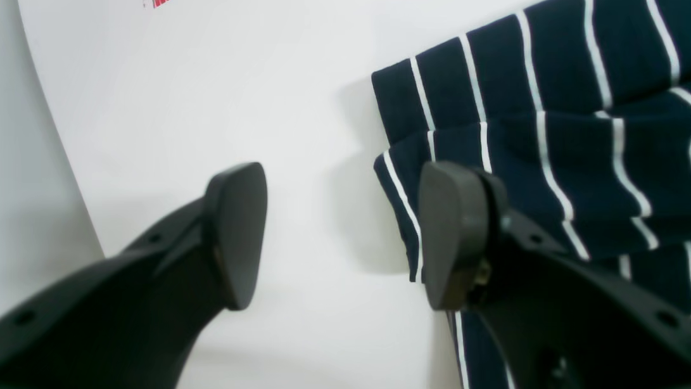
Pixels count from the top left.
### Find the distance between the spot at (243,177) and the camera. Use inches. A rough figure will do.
4 in

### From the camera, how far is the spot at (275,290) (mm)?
262 mm

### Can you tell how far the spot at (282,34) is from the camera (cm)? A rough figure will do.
22 cm

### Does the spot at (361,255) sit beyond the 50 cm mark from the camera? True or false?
false

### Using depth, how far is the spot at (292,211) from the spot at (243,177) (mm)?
143 mm

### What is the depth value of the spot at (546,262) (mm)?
68 mm

